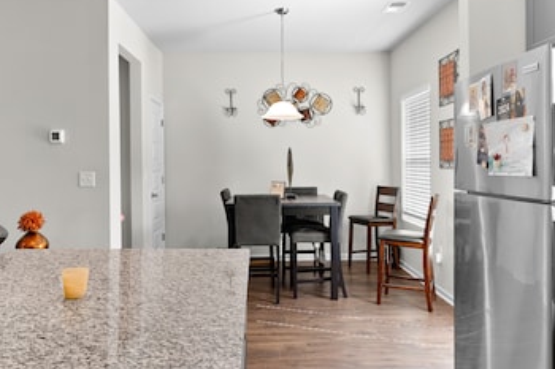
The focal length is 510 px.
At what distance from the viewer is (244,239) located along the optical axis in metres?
4.57

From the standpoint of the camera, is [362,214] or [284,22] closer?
[284,22]

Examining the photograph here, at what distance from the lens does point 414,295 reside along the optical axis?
15.6 ft

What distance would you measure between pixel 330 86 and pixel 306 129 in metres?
0.59

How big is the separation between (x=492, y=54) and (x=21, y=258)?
224 centimetres

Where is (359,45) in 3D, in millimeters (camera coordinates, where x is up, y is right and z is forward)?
(1563, 903, 5728)

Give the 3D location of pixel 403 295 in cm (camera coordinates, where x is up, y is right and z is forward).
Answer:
(-99, 113, 474)

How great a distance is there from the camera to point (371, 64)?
20.3 feet

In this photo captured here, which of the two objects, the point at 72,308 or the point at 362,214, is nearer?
the point at 72,308

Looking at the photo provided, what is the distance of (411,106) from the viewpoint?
219 inches

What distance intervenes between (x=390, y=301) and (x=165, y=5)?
3148 millimetres

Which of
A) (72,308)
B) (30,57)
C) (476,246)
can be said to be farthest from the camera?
(30,57)

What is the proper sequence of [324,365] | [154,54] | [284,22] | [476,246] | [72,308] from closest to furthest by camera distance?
1. [72,308]
2. [476,246]
3. [324,365]
4. [284,22]
5. [154,54]

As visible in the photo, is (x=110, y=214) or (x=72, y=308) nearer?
(x=72, y=308)

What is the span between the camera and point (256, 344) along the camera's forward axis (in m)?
3.44

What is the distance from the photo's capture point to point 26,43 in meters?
3.81

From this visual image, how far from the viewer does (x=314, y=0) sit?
163 inches

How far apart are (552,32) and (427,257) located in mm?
2448

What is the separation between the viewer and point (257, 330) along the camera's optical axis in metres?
3.73

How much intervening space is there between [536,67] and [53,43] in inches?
133

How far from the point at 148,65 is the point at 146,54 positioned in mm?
118

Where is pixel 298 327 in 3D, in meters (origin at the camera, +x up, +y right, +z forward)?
(-1.03, 0.15, 3.80)

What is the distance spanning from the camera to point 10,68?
3812 mm
